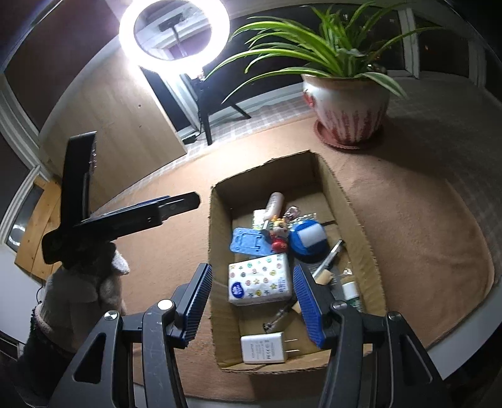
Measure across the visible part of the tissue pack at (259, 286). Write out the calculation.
True size ≈ 5.6 cm
Endpoints: (255, 258), (262, 303)
Size in the image = √((262 − 255)² + (303 − 258)²) = 46 px
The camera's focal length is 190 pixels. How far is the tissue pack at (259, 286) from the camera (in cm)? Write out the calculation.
Distance = focal length × true size ÷ size in the image = 190 × 5.6 ÷ 46 = 23.1 cm
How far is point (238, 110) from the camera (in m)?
0.499
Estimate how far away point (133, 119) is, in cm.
43.5
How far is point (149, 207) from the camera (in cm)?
14.1
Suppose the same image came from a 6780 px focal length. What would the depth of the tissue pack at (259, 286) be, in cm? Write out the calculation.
Distance = focal length × true size ÷ size in the image = 6780 × 5.6 ÷ 46 = 825.4 cm
